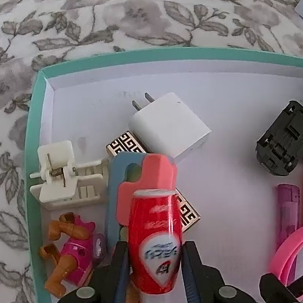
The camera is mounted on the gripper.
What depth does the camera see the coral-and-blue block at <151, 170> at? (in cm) 13 centimetres.
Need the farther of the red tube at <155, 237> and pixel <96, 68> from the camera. Pixel <96, 68>.
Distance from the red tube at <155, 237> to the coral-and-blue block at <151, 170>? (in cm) 4 centimetres.
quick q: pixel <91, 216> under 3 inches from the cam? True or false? False.
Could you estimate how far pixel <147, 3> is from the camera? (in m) 0.24 metres.
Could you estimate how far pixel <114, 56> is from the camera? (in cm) 18 centimetres.
